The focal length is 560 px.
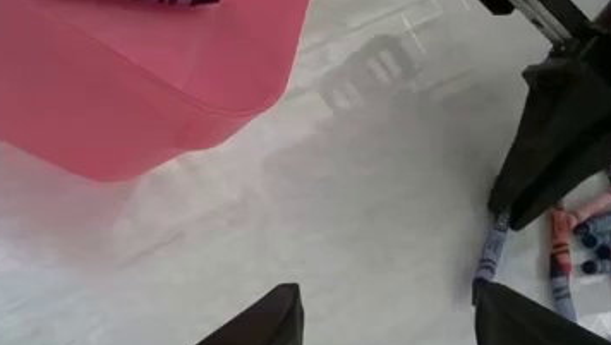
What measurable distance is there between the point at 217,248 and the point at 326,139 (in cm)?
7.8

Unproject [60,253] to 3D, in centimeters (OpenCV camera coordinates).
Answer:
(-7.0, 2.3, 16.3)

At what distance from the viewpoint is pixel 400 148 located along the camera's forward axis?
0.280 m

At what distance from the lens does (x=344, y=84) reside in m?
0.268

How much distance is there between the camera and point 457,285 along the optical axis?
264 millimetres

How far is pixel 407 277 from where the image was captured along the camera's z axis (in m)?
0.245

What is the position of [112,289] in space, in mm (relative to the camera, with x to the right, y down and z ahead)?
(-58, 35, 168)

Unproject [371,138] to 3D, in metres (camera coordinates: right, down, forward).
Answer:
(0.032, -0.016, 0.267)

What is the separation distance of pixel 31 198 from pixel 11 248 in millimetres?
16

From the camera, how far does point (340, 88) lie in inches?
10.45

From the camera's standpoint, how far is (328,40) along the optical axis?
27.3 cm

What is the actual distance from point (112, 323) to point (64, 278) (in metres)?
0.019

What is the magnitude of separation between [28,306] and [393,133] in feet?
0.606

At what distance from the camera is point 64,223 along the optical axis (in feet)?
0.547

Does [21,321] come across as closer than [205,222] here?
Yes

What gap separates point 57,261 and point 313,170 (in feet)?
0.352

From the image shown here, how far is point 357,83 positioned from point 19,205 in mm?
166

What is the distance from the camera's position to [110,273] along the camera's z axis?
17.0 centimetres

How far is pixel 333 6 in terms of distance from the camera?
28.6 cm
